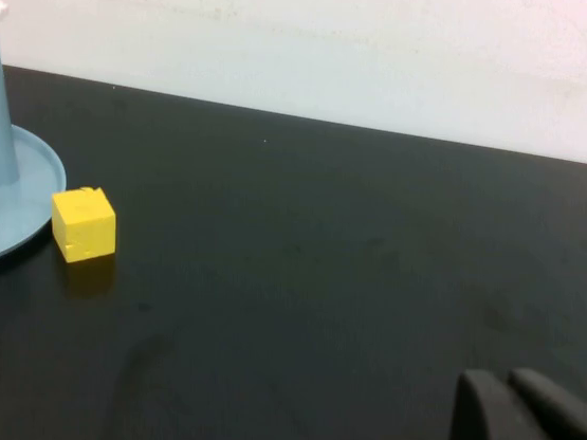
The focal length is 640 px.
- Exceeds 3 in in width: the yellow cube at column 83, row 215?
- Nope.
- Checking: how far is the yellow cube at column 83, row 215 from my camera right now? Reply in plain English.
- Maybe 14.5 in.
